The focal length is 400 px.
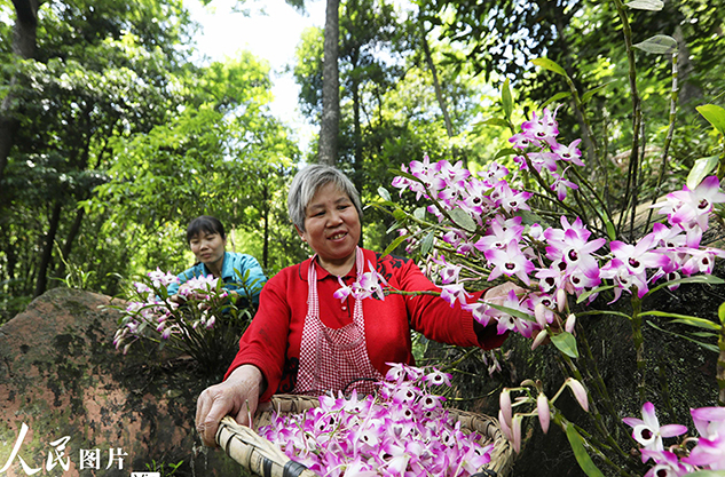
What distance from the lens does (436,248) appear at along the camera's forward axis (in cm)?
103

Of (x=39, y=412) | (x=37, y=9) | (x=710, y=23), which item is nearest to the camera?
(x=710, y=23)

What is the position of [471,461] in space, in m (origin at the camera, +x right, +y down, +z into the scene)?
(0.23, 0.47, 0.80)

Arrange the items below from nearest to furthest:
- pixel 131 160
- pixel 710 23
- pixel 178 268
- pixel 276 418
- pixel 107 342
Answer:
pixel 276 418 < pixel 710 23 < pixel 107 342 < pixel 131 160 < pixel 178 268

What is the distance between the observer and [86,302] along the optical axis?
2415mm

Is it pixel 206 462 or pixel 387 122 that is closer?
pixel 206 462

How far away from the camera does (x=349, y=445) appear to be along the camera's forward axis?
0.89 meters

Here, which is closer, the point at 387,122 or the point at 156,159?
the point at 156,159

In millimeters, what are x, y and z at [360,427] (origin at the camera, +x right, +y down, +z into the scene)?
(-4, 446, 911)

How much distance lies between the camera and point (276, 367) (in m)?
1.33

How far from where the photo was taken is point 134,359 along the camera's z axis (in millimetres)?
2273

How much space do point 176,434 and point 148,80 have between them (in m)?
7.84

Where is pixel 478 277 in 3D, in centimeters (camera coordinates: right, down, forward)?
(28, 10, 94)

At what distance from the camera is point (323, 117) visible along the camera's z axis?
499 cm

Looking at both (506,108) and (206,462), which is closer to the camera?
(506,108)

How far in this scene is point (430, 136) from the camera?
34.1 feet

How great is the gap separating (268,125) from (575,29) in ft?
24.1

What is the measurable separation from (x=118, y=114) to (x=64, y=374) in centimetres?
709

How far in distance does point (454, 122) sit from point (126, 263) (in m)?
10.1

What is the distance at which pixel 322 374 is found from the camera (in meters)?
1.41

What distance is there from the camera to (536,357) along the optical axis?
1468 mm

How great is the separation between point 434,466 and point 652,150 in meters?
2.53

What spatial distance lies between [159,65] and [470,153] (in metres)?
7.18
